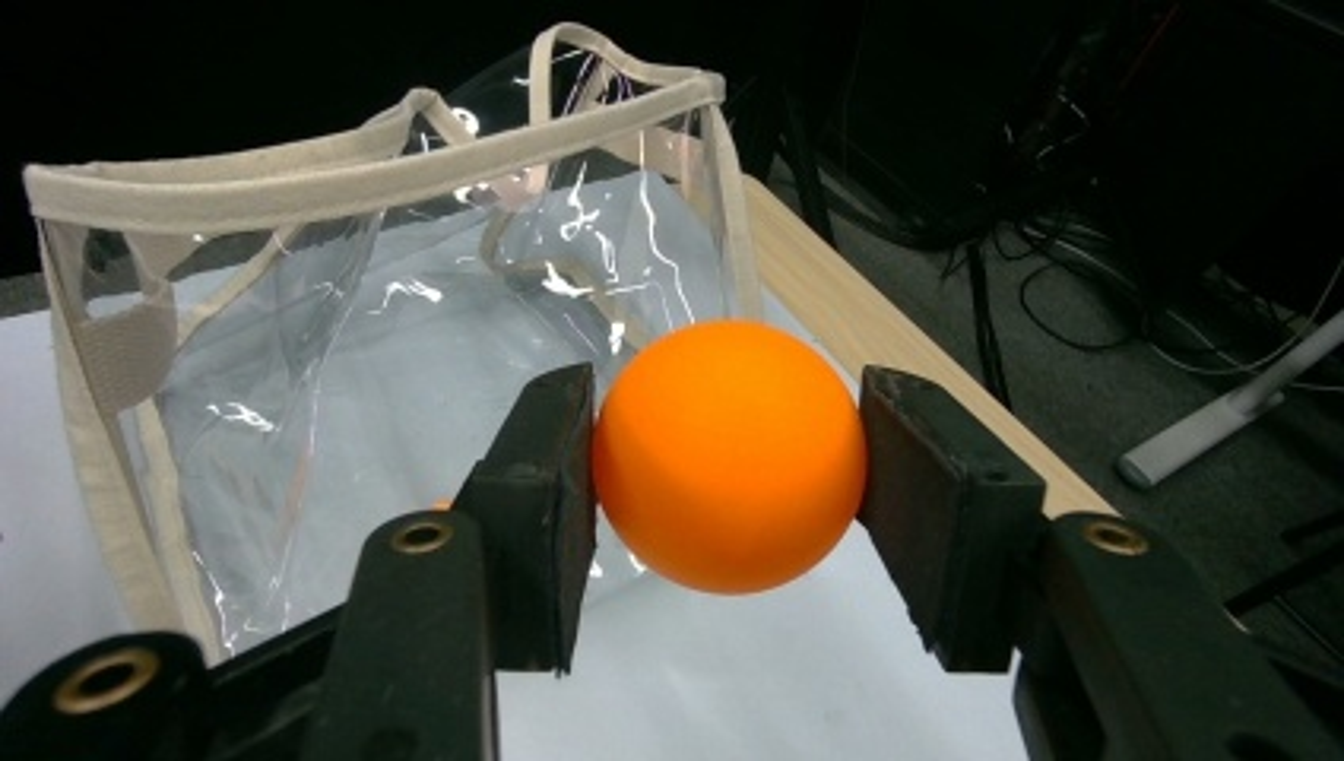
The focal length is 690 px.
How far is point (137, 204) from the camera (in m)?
0.14
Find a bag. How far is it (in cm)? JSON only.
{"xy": [248, 350], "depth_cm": 36.2}
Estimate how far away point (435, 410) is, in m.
0.36
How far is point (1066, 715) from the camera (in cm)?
6.4
